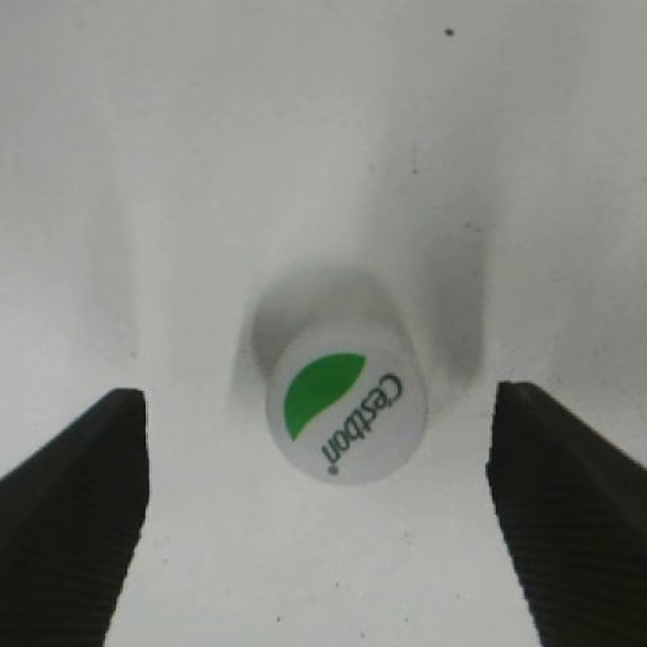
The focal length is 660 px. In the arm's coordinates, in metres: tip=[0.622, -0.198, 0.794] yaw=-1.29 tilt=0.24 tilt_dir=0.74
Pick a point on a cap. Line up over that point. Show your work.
Cap: at (345, 407)
Going straight down, the gripper lands at: (324, 425)
Offset right in the image ≈ 0.004 m
Offset up in the image ≈ 0.004 m
Image right, in the arm's axes = (cos(yaw), sin(yaw)) = (cos(-1.29), sin(-1.29)) = (0.277, -0.961)
Image up, in the arm's axes = (-sin(yaw), cos(yaw)) = (0.961, 0.277)
Move = offset right × image right + offset up × image up = 0.004 × (0.277, -0.961) + 0.004 × (0.961, 0.277) = (0.005, -0.003) m
New position = tip + move = (0.622, -0.198) + (0.005, -0.003) = (0.627, -0.201) m
Length of the move = √(0.005² + (-0.003)²) = 0.006 m
Already lined up (within 0.02 m)? 0.006 < 0.02, so yes
